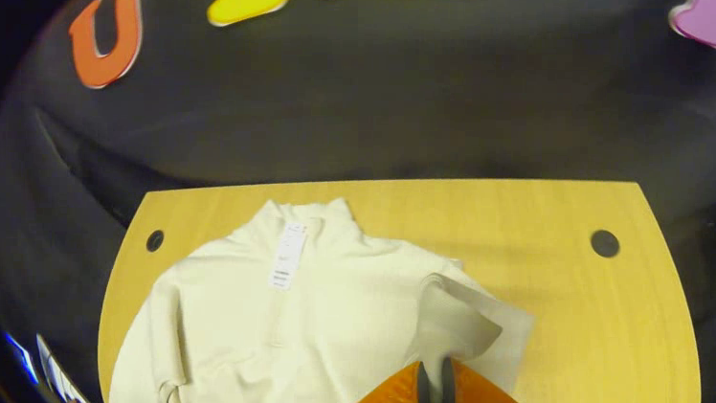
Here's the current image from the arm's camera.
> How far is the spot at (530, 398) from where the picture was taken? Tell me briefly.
Maybe 10 in.
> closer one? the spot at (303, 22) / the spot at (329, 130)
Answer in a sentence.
That would be the spot at (303, 22).
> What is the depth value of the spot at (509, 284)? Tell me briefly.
15 in.
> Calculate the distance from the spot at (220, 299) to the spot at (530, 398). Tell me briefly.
approx 19 in
